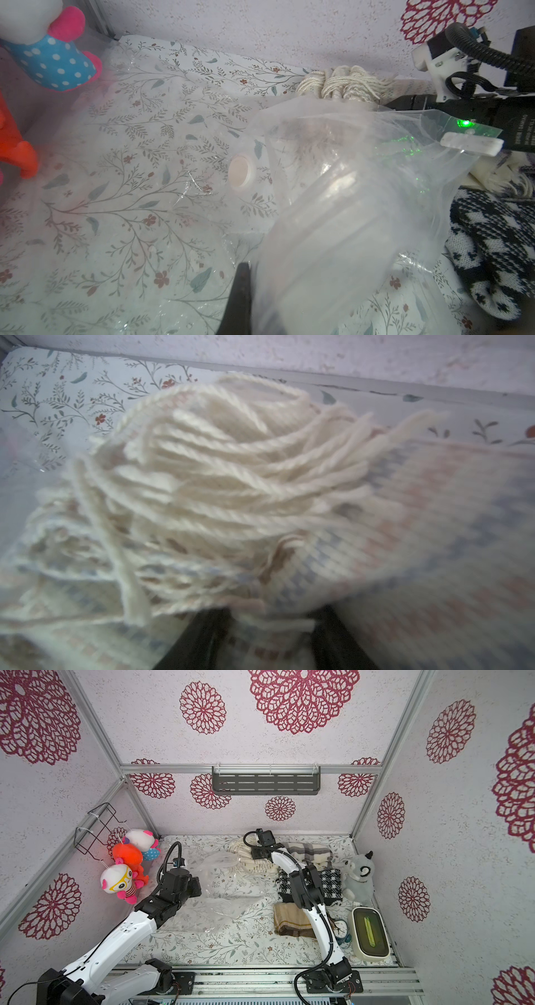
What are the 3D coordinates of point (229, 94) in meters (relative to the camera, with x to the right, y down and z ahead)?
(-0.054, -0.136, 0.384)

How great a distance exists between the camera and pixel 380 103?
1.103ft

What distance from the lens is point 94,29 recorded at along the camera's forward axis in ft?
1.368

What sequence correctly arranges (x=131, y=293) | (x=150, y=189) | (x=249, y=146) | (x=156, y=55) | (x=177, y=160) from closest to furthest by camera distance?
(x=131, y=293), (x=150, y=189), (x=177, y=160), (x=249, y=146), (x=156, y=55)

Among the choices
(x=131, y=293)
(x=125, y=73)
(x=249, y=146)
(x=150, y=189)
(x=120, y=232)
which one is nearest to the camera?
(x=131, y=293)

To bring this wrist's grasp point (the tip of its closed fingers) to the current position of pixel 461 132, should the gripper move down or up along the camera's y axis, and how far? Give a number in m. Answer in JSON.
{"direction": "up", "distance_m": 0.090}

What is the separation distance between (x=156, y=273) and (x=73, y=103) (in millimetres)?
317

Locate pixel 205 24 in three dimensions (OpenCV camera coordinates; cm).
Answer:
(-11.4, -30.2, 42.6)

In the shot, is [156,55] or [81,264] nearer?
[81,264]

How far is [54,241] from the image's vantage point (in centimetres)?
23.9

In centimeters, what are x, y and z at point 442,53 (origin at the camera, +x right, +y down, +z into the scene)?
(23.8, -13.3, 23.8)

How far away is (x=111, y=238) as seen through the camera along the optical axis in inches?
9.82

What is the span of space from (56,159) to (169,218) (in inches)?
7.76

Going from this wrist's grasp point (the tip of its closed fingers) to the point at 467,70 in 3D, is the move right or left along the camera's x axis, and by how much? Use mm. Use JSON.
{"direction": "right", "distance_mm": 261}

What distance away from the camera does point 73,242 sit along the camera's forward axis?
0.793ft

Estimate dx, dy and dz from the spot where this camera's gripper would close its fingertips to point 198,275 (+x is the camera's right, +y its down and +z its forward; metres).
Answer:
(-0.074, 0.081, 0.145)

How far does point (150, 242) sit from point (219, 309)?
122mm

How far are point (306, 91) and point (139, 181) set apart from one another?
32.8cm

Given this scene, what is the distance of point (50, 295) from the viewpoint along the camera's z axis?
21.6 cm

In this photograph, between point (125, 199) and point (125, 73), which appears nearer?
point (125, 199)

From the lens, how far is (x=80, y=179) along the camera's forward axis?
27.7 cm

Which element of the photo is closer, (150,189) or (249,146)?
(150,189)

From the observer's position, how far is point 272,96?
0.394 m

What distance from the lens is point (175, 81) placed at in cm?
38.2

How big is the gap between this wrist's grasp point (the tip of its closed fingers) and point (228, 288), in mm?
174

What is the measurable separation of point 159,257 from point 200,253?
2.12 inches

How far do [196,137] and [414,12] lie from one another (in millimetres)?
503
